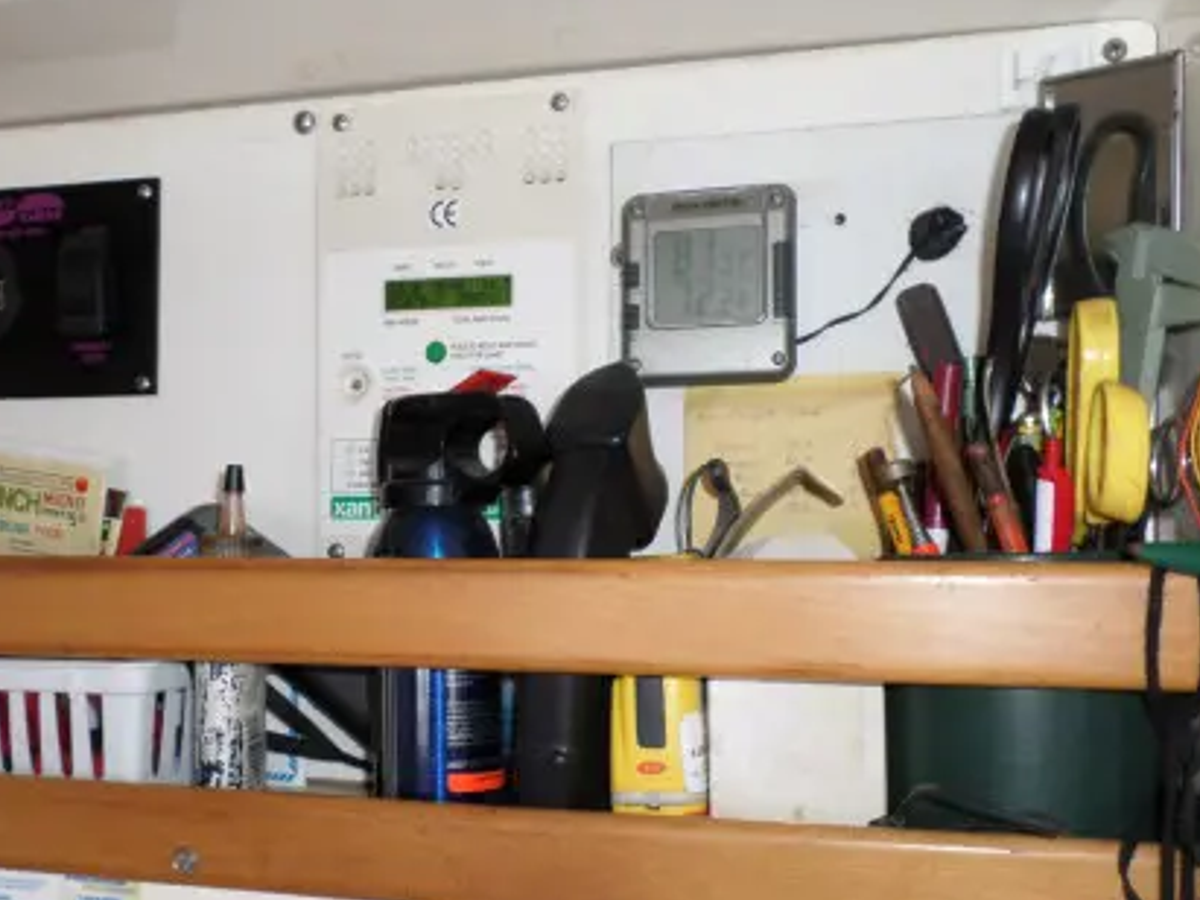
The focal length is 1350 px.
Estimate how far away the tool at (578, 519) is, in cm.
53.5
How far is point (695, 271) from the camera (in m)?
0.556
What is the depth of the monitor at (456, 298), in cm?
61.2
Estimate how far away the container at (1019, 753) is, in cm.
48.3
